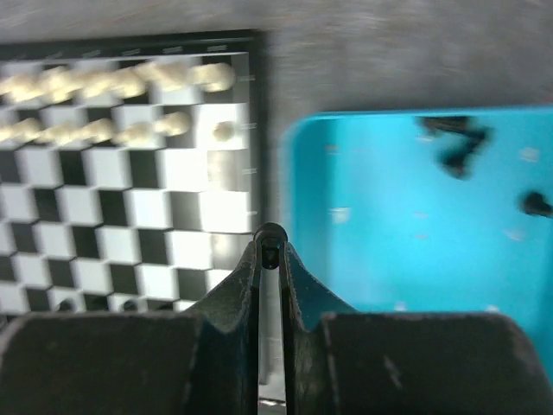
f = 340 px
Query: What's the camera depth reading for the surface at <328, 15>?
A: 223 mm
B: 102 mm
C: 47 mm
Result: A
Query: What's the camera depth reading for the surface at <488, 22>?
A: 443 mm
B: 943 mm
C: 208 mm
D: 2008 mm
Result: C
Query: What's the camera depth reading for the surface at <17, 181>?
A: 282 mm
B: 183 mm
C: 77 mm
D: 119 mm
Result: A
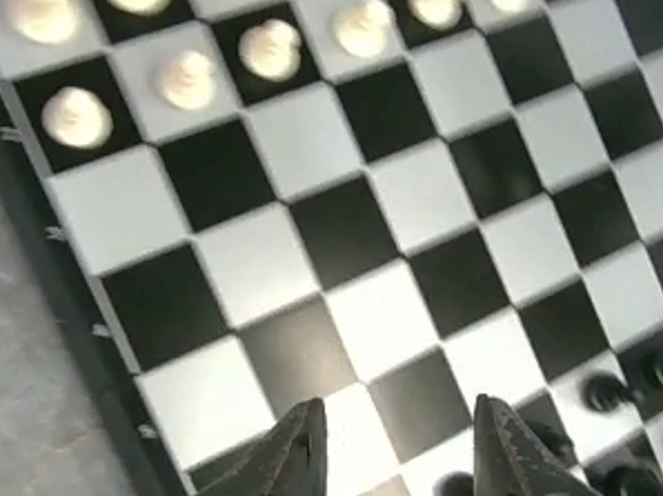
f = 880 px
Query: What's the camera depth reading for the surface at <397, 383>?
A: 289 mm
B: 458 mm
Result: A
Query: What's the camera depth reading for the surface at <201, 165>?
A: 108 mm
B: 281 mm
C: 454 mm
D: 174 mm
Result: B
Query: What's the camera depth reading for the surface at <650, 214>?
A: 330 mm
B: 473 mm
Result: A
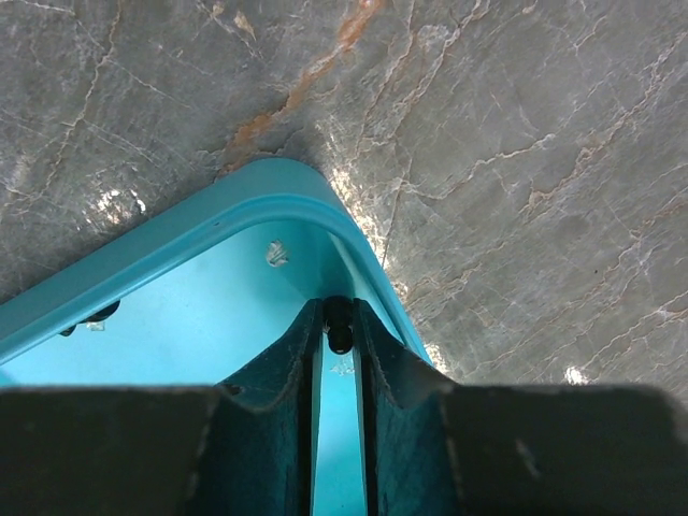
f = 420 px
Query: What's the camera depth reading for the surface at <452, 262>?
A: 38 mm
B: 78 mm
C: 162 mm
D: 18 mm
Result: C
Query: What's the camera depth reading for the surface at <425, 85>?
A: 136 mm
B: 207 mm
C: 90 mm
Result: A
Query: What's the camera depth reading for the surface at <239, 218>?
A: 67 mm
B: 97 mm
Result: B
